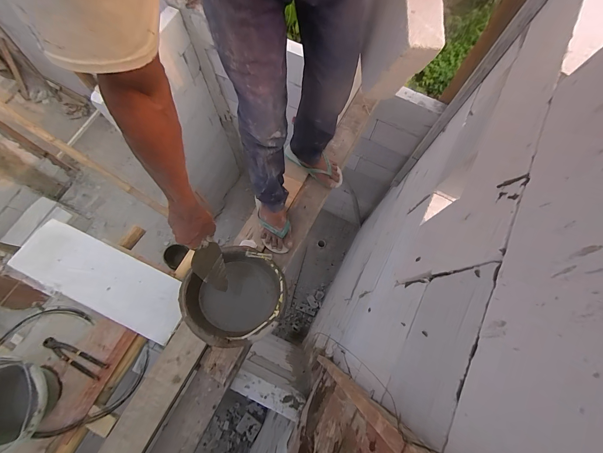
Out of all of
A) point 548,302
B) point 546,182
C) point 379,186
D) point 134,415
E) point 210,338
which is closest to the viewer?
point 548,302

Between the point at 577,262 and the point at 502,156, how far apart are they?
0.996 ft

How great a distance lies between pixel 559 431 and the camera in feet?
0.650

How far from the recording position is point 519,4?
844 mm

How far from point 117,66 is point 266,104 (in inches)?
14.96

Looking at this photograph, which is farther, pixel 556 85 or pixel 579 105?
pixel 556 85

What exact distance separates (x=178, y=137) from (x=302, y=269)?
2545mm

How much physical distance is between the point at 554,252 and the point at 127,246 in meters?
1.302

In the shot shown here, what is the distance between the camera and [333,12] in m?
0.530

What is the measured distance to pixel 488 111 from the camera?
0.711 m

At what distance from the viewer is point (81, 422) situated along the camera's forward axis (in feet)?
2.874

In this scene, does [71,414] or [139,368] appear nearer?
[71,414]

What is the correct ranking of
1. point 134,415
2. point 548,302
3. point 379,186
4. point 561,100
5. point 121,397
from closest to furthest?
point 548,302 → point 561,100 → point 134,415 → point 121,397 → point 379,186

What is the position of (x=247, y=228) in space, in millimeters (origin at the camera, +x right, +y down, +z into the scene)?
(-203, 8, 1061)

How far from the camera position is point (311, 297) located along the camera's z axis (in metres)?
2.828

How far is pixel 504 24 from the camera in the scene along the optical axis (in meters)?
0.898

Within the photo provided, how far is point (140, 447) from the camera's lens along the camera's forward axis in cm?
81.1

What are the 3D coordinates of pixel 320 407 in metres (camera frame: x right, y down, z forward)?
(0.051, 0.494, 0.770)

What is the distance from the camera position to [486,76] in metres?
0.899

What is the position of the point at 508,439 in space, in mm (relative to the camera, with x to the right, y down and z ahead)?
(170, 175, 231)

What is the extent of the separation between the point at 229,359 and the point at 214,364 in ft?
0.159

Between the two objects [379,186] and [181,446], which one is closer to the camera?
[181,446]

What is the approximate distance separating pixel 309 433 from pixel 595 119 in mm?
836
